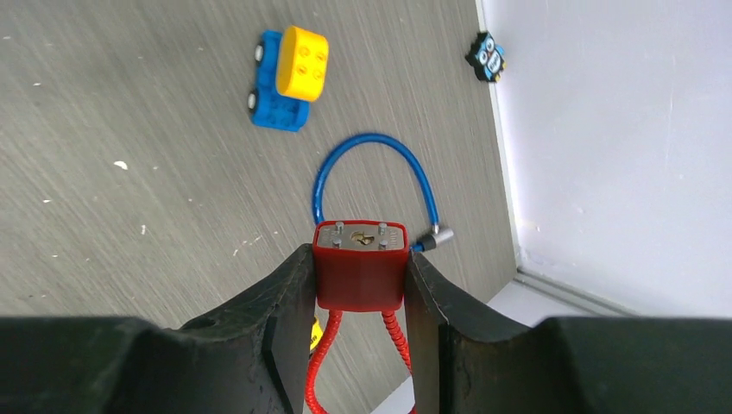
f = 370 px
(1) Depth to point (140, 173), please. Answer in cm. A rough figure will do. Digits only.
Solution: 35
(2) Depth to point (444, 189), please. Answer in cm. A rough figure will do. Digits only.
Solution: 60
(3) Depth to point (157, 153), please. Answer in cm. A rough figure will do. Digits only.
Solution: 35
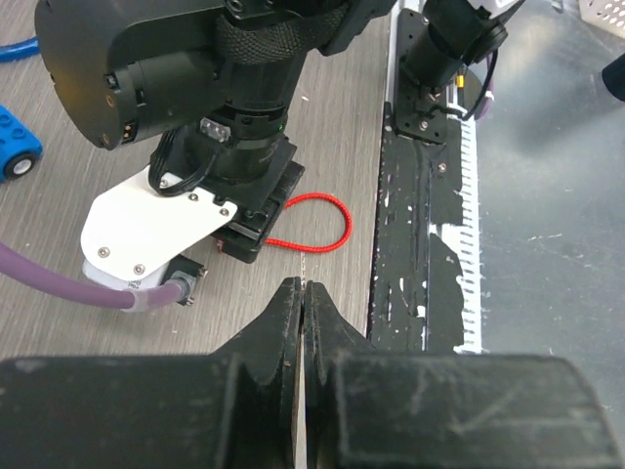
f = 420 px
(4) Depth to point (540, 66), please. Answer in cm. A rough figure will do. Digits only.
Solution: 63
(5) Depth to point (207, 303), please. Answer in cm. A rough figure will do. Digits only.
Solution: 37
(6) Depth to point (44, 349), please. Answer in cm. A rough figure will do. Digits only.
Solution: 32
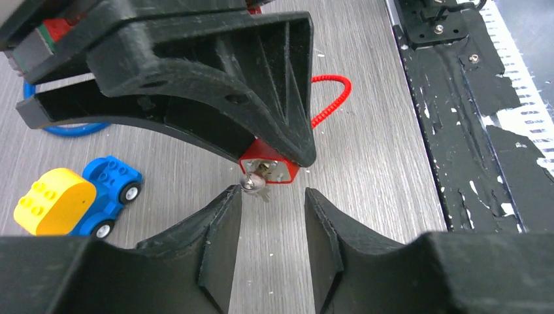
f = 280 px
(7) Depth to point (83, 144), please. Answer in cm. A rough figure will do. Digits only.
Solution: 36
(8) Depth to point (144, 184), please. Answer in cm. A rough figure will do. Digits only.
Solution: 33
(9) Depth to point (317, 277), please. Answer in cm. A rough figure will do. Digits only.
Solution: 10
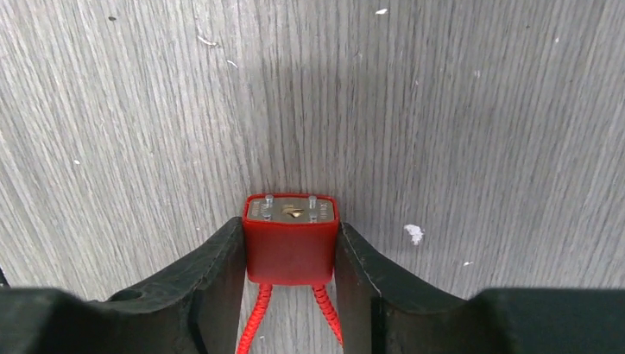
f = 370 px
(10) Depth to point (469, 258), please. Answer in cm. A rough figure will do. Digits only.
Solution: 15
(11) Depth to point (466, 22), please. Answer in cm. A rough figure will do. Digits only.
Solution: 12
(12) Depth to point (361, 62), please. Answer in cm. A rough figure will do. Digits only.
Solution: 12
